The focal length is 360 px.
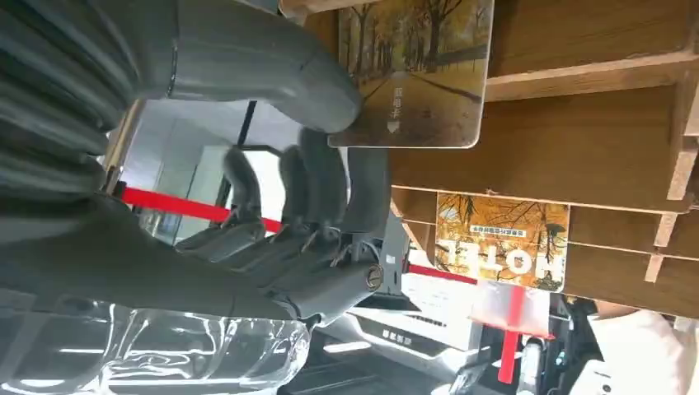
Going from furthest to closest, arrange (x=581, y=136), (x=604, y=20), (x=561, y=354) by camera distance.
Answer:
(x=561, y=354)
(x=581, y=136)
(x=604, y=20)

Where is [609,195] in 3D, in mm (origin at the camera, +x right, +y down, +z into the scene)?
(83, -2, 114)

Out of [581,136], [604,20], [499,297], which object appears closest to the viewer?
[604,20]

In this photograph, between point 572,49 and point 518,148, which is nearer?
point 572,49

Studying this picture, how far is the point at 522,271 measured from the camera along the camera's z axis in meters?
0.15

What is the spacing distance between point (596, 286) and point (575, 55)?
4.18 inches

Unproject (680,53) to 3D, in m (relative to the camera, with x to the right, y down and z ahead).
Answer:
(0.072, -0.032, 0.077)

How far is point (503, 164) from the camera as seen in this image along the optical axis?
0.13 m

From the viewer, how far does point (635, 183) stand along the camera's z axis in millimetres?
111

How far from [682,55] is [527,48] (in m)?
0.03

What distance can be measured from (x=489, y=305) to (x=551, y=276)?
11.11 inches

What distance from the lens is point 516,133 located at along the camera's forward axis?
5.24 inches

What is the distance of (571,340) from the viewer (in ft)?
5.54

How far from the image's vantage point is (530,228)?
0.14m

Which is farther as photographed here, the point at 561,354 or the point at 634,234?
the point at 561,354

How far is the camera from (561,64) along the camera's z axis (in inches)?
3.51

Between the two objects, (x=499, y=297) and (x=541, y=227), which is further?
(x=499, y=297)

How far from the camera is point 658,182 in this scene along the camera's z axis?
0.11 metres

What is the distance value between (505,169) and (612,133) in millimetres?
34

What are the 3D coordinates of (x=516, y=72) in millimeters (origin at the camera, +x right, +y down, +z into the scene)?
(45, -35, 96)

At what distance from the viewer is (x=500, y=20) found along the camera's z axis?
101 mm

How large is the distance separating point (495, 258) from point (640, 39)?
9.5cm

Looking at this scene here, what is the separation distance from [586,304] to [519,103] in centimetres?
200.3
